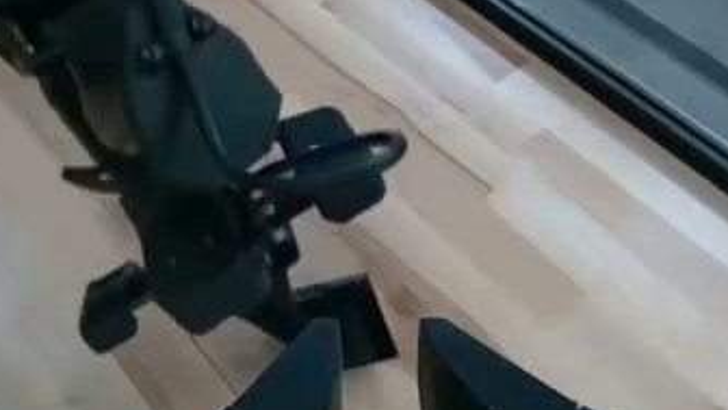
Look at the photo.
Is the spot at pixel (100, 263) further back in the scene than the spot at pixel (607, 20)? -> Nope.
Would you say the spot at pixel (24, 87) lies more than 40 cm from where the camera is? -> Yep.
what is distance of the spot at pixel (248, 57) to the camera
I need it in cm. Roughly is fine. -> 29
